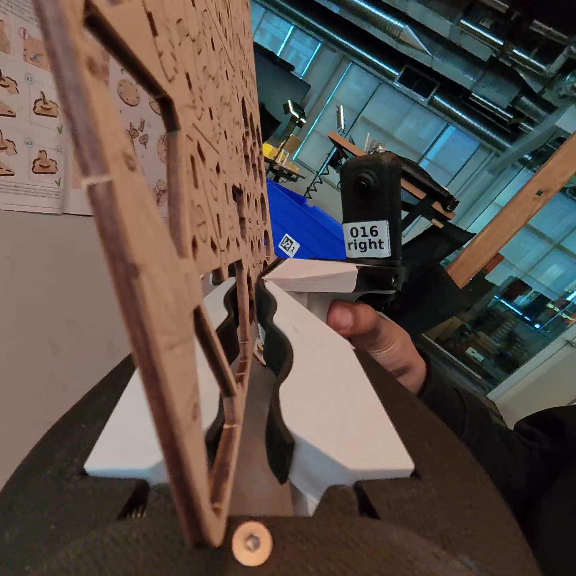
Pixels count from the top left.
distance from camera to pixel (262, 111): 2.360 m
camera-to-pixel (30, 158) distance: 0.289 m
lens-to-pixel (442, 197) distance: 1.691 m
